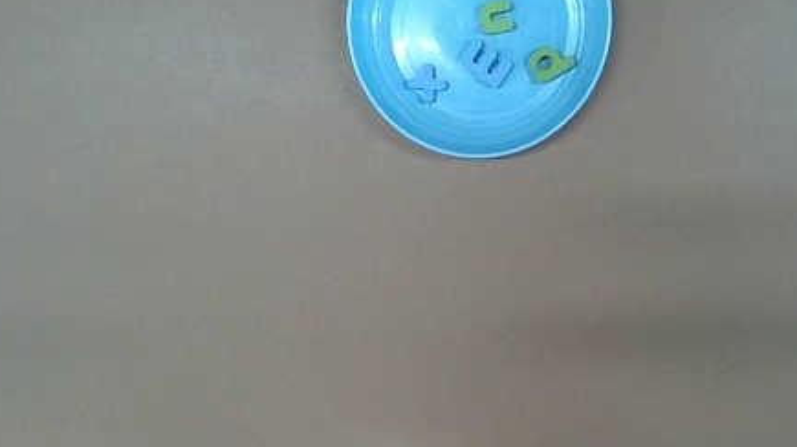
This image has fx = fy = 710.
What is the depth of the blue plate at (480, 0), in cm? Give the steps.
Actual span: about 19.9 cm
Edge pixels: (347, 19), (611, 19)
Apparent span = 611 - 347 = 264 px
Distance = focal length * actual span / apparent span = 710 * 19.9 / 264 = 53.5 cm
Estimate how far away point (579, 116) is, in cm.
56.8
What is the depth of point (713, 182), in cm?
57.4
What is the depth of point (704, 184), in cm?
57.5
